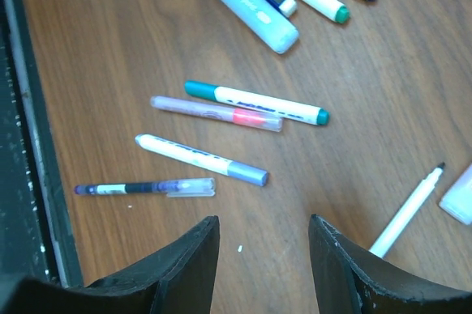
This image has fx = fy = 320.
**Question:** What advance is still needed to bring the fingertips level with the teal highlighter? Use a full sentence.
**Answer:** Only counting the approach direction, the teal highlighter is forward of the fingertip plane by 16.9 centimeters.

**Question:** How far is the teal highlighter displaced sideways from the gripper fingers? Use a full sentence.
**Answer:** Lining my fingers up with the teal highlighter takes a sideways move of 0.5 centimeters right.

